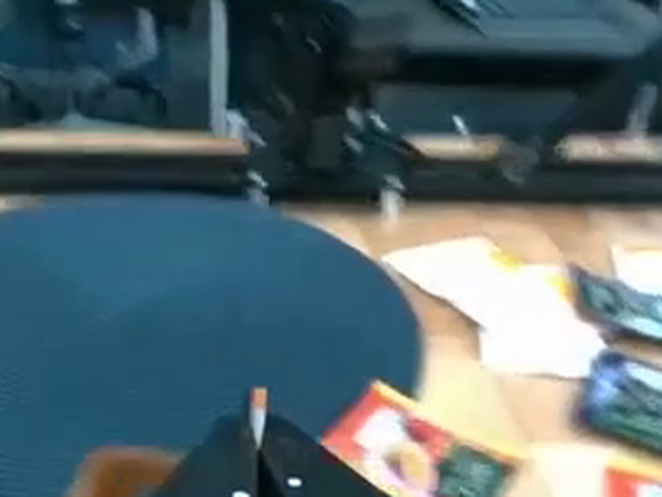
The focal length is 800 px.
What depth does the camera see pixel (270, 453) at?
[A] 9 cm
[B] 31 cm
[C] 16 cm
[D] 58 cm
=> A
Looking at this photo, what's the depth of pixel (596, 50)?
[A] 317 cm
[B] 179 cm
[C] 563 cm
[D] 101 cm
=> D
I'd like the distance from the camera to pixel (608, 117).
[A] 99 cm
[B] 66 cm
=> B
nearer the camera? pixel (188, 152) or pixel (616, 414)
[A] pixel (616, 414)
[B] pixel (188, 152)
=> A
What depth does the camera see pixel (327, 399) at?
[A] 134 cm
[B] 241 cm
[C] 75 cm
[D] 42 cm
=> D
